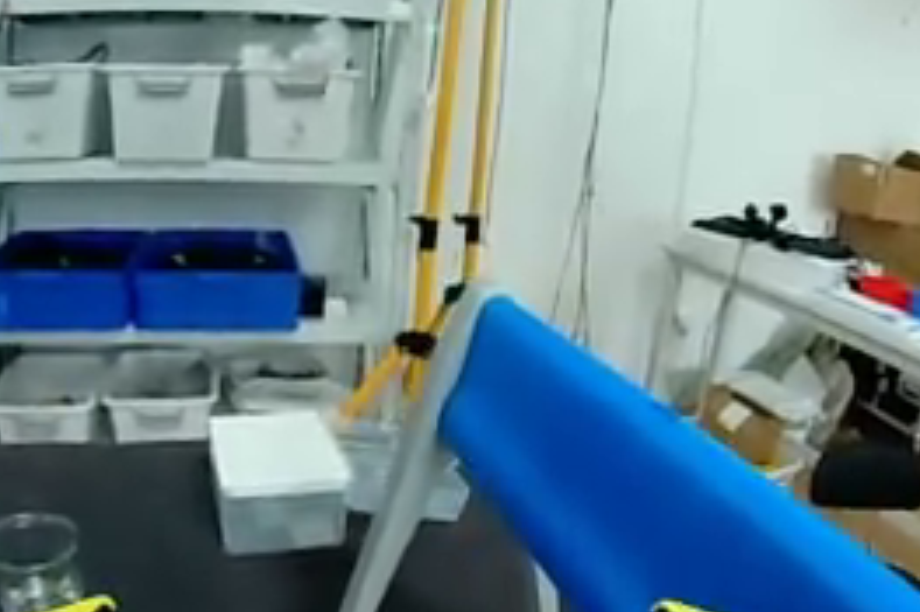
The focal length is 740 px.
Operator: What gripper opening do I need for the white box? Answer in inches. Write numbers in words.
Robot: four inches
